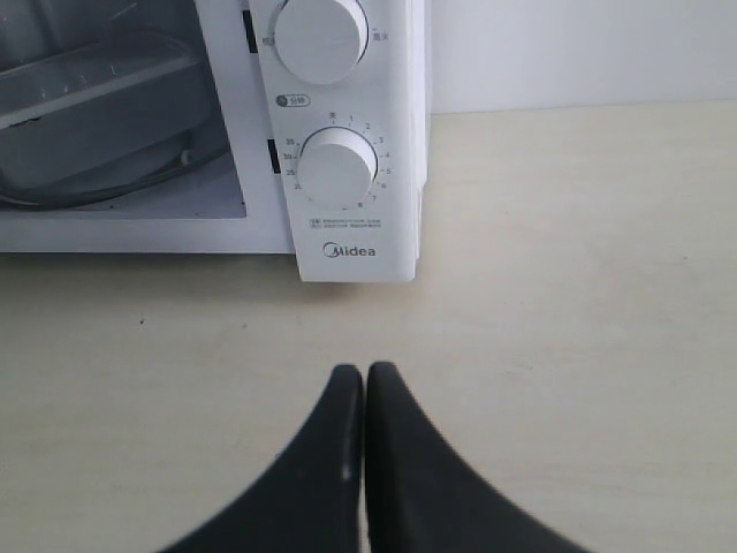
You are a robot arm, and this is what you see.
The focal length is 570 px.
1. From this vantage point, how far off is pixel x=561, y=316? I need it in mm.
~374 mm.
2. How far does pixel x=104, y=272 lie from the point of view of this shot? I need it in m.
~0.458 m.
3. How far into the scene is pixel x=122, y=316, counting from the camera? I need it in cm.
~41.3 cm.
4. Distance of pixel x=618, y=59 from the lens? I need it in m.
~0.596 m.
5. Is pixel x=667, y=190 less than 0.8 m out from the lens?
Yes.
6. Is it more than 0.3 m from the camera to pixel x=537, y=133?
Yes.
